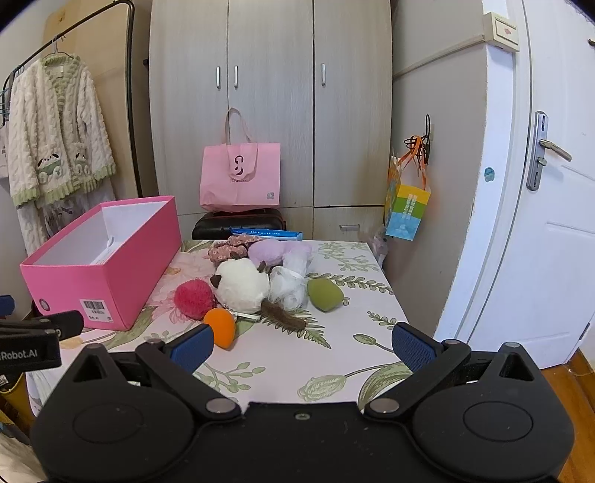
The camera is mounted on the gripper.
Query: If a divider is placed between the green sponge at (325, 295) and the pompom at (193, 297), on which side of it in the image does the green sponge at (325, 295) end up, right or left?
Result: right
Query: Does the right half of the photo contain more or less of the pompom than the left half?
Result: less
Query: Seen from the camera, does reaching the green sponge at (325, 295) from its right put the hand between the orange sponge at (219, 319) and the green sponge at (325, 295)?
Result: no
